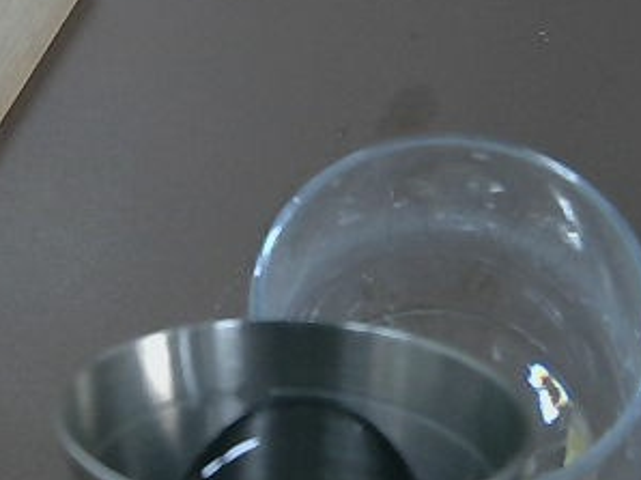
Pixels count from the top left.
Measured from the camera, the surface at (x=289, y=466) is 197 millimetres away.
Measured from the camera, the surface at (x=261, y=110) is 415 millimetres away.
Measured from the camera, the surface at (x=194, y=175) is 402 millimetres away.
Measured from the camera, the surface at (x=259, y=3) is 440 millimetres away.
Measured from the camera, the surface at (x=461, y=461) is 190 millimetres away.
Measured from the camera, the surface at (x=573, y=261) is 184 millimetres away.
